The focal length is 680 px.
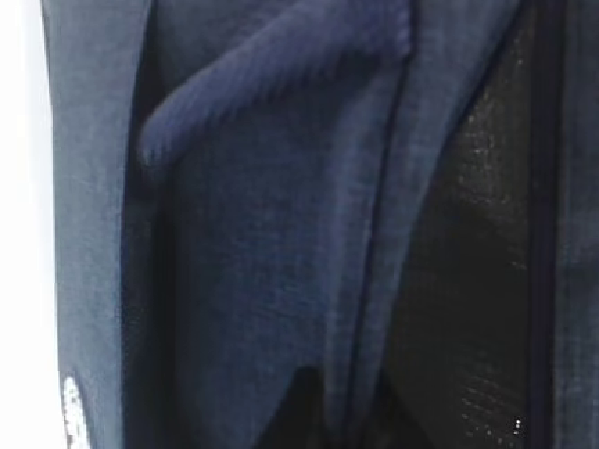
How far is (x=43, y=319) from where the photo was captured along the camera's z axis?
31.2 cm

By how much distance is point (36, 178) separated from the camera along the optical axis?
12.00 inches

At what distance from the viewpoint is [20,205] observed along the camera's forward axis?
30.5 centimetres

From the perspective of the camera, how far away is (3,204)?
304 mm

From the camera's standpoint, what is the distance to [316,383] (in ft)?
0.350

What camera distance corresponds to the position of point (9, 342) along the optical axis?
311 mm

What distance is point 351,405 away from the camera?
9.9 centimetres

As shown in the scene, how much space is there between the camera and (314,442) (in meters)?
0.089

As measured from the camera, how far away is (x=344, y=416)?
0.316 ft
